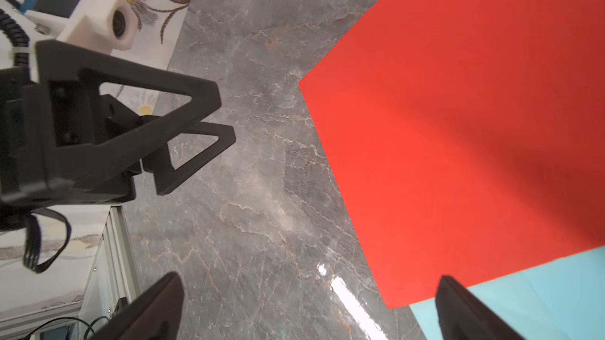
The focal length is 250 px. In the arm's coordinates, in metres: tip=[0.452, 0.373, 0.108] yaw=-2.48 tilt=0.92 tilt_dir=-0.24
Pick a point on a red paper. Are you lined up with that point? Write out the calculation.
Red paper: at (484, 95)
Spot straight below the gripper: (399, 254)
Gap right in the image ≈ 0.057 m
Gap up in the image ≈ 0.088 m
Image right, in the arm's axes = (cos(yaw), sin(yaw)) = (cos(-2.48), sin(-2.48)) = (-0.789, -0.614)
Image up, in the arm's axes = (-sin(yaw), cos(yaw)) = (0.614, -0.789)
Move = gap right × image right + gap up × image up = 0.057 × (-0.789, -0.614) + 0.088 × (0.614, -0.789) = (0.009, -0.104) m
New position = tip + move = (0.452, 0.373) + (0.009, -0.104) = (0.461, 0.269) m
Length of the move = √(0.009² + (-0.104)²) = 0.104 m
Lined up (within 0.02 m)? 0.104 ≥ 0.02, so no
